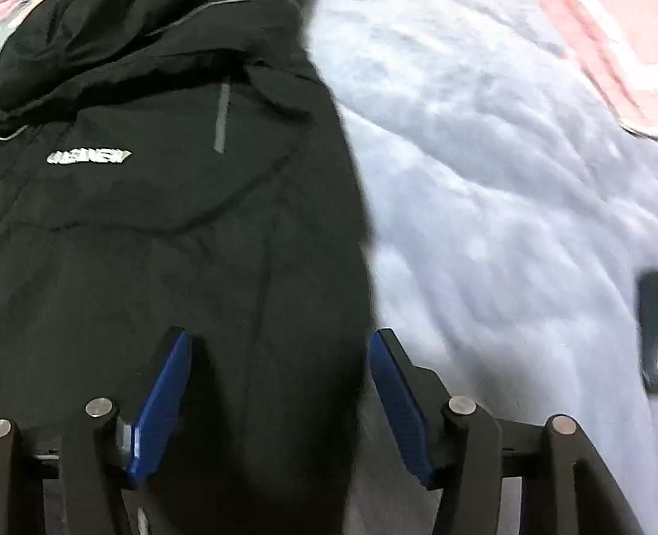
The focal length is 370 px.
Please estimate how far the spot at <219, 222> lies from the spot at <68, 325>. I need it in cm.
9.9

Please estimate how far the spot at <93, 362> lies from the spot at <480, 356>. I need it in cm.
18.4

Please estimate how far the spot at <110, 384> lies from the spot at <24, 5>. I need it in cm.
110.5

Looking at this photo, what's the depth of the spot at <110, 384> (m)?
0.145

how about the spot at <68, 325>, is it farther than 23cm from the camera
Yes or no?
no

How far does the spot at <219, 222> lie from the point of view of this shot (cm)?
18.4

